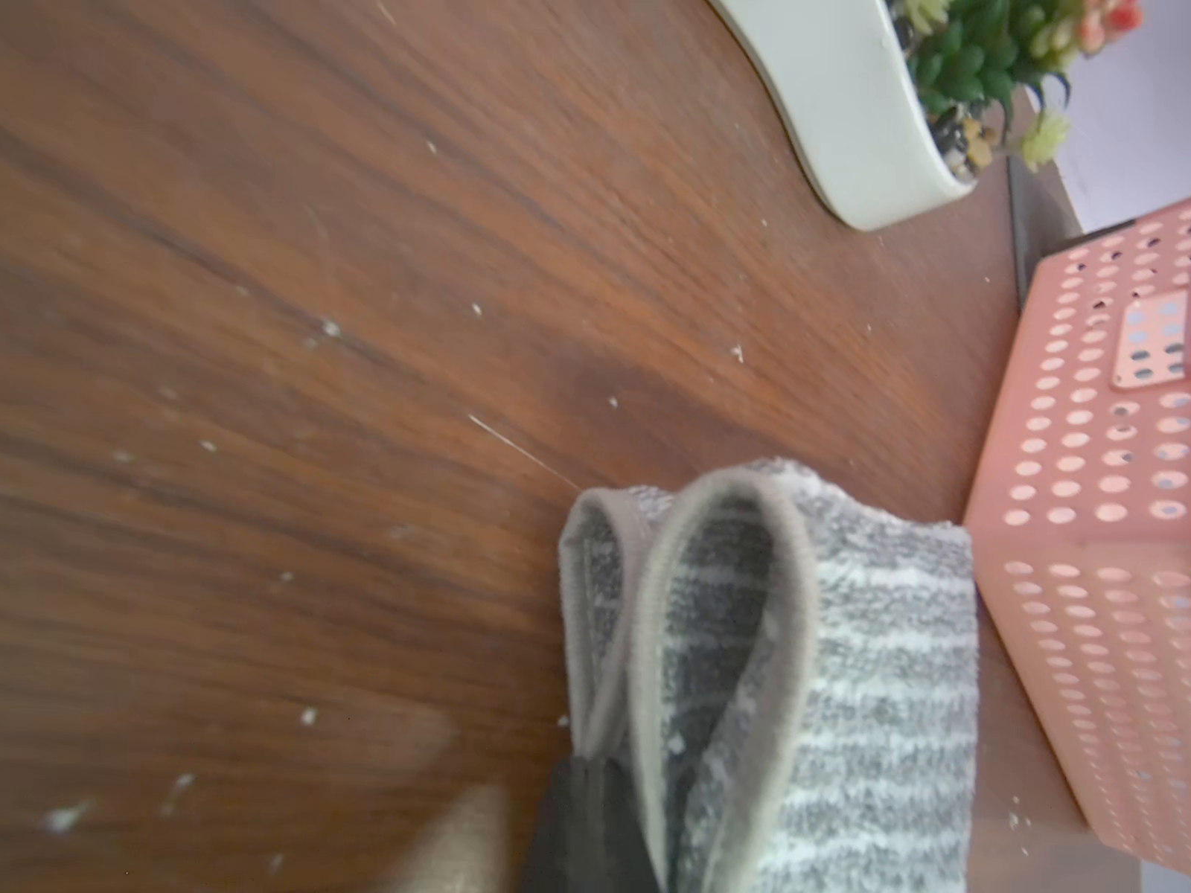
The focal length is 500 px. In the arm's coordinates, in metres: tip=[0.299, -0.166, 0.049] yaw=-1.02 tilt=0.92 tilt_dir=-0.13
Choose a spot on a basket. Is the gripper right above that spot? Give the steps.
Basket: at (1114, 522)
Going straight down, the gripper lands at: (519, 742)
Error right in the image ~ 0.220 m
Error up in the image ~ 0.054 m
Image right, in the arm's axes = (cos(yaw), sin(yaw)) = (cos(-1.02), sin(-1.02)) = (0.523, -0.852)
Image up, in the arm's axes = (-sin(yaw), cos(yaw)) = (0.852, 0.523)
Move = error right * image right + error up * image up = 0.220 * (0.523, -0.852) + 0.054 * (0.852, 0.523) = (0.161, -0.159) m
New position = tip + move = (0.299, -0.166) + (0.161, -0.159) = (0.460, -0.325) m
Length of the move = sqrt(0.161**2 + (-0.159)**2) = 0.226 m
Lined up (within 0.02 m)? 0.226 >= 0.02, so no
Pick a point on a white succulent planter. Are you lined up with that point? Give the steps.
White succulent planter: at (822, 47)
Going straight down, the gripper lands at: (519, 742)
Error right in the image ~ 0.075 m
Error up in the image ~ 0.185 m
Image right, in the arm's axes = (cos(yaw), sin(yaw)) = (cos(-1.02), sin(-1.02)) = (0.523, -0.852)
Image up, in the arm's axes = (-sin(yaw), cos(yaw)) = (0.852, 0.523)
Move = error right * image right + error up * image up = 0.075 * (0.523, -0.852) + 0.185 * (0.852, 0.523) = (0.197, 0.033) m
New position = tip + move = (0.299, -0.166) + (0.197, 0.033) = (0.496, -0.133) m
Length of the move = sqrt(0.197**2 + 0.033**2) = 0.200 m
Lined up (within 0.02 m)? 0.200 >= 0.02, so no
